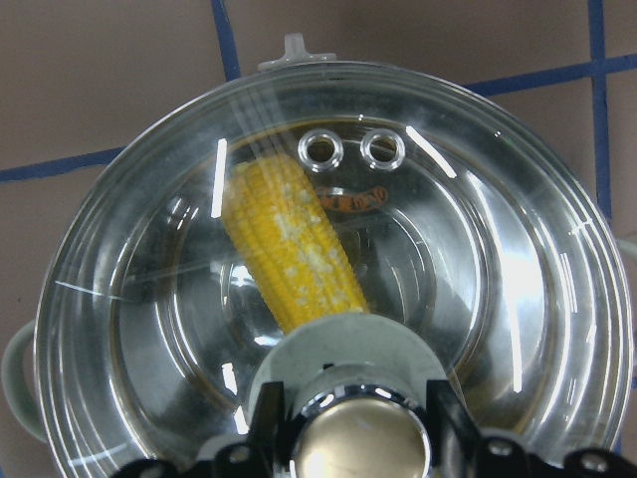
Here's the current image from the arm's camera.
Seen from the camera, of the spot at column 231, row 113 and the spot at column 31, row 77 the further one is the spot at column 31, row 77.
